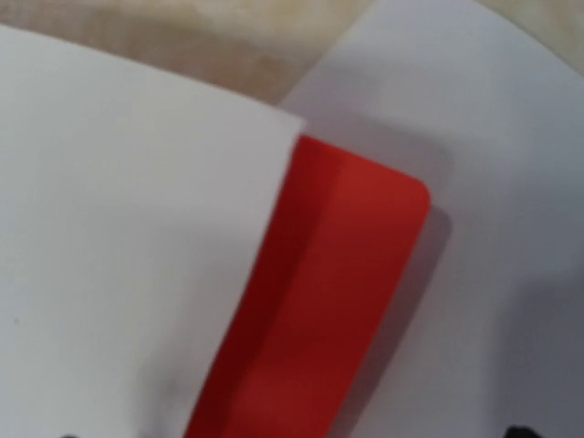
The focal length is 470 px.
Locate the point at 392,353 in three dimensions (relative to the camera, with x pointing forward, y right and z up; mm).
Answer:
(131, 30, -38)

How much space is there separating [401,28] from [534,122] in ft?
0.165

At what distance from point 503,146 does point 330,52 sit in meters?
0.061

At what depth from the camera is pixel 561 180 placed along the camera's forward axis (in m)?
0.124

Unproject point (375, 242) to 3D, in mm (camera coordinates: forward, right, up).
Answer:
(123, 23, -6)

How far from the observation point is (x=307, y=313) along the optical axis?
12.4cm

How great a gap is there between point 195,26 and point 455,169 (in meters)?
0.104

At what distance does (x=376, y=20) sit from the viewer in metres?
0.145

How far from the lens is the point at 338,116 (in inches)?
5.67

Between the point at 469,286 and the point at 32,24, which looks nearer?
the point at 469,286

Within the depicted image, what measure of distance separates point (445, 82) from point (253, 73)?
0.062 metres

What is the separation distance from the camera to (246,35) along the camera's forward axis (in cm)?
15.7

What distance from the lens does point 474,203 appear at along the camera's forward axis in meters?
0.130

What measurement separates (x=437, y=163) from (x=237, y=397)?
3.45 inches

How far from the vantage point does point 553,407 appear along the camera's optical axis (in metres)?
0.117

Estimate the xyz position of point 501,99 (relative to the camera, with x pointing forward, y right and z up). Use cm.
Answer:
(13.1, 6.3, 3.6)

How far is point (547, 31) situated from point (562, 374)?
0.101m

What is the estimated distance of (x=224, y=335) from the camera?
126 mm

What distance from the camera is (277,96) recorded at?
0.151 metres

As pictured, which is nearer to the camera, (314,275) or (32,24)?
(314,275)
